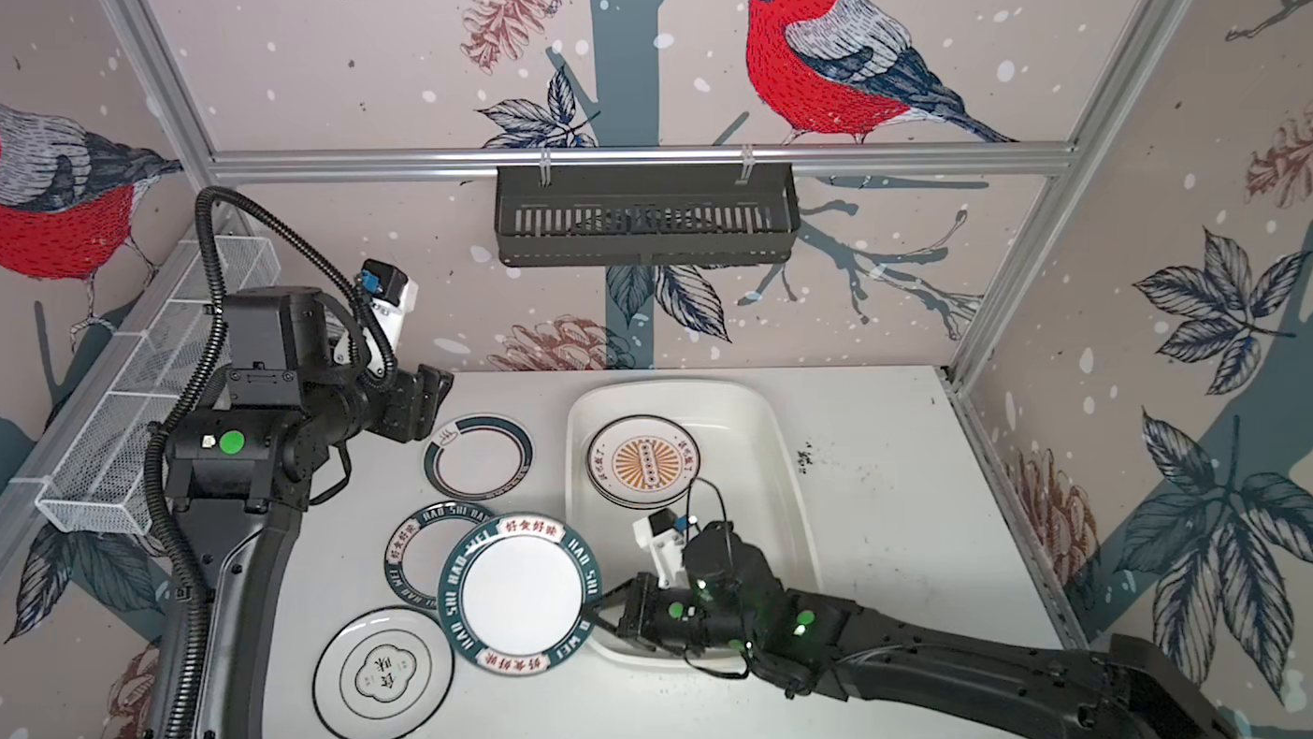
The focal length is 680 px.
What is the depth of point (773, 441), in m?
1.034
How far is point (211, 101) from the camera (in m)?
0.905
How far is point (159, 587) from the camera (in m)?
0.870
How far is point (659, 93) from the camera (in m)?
0.908
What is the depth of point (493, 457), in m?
1.121
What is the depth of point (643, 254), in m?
0.906
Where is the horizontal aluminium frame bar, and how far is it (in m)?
(347, 166), 0.901 m
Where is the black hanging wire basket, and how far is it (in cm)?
(550, 215), 95.8 cm
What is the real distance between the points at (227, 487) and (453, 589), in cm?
36.6
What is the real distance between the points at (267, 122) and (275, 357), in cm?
61.7
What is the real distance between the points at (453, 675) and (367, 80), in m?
0.788
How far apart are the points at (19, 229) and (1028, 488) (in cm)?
135.3
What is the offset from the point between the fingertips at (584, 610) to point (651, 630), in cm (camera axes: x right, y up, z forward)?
6.8, 0.0, -8.0
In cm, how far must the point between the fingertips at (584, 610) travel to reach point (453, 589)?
14.8
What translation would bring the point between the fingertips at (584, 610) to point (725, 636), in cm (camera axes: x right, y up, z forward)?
13.5, 0.4, -11.1
